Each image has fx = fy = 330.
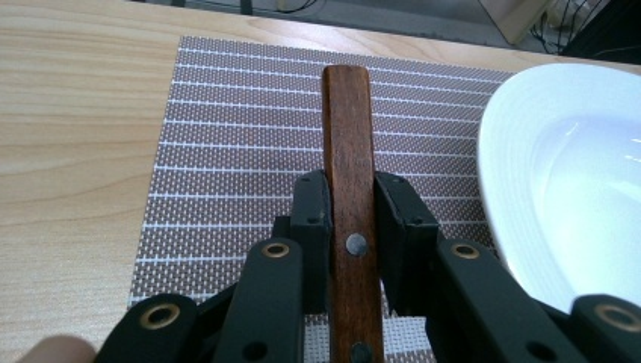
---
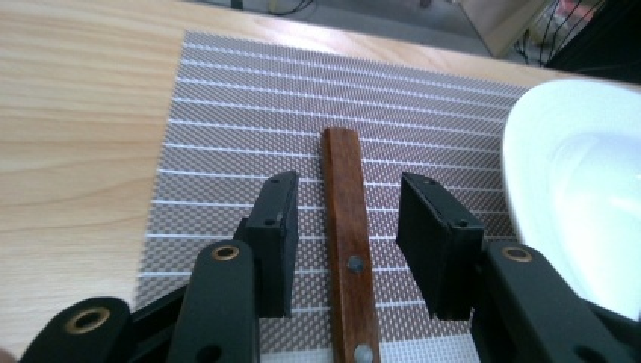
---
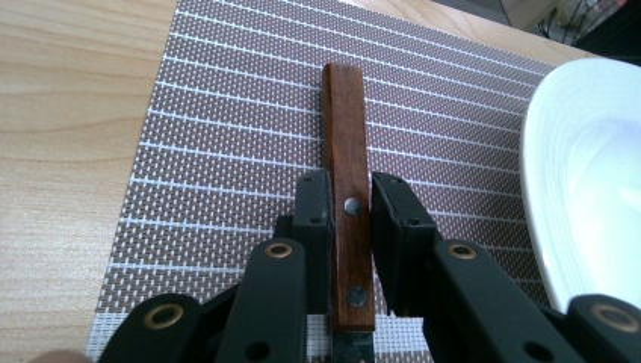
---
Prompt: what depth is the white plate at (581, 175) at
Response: 14.9 centimeters.

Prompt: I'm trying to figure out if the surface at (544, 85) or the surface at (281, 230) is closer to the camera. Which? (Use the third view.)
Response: The surface at (281, 230) is in front.

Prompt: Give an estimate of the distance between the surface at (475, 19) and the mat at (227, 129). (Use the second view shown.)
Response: I get 210.2 centimeters.

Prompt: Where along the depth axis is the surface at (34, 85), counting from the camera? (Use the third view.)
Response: Maybe 10.3 centimeters.

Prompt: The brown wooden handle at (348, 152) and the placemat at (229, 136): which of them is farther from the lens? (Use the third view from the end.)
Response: The placemat is further.

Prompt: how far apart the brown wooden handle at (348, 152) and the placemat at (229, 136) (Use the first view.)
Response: Around 7.3 centimeters.

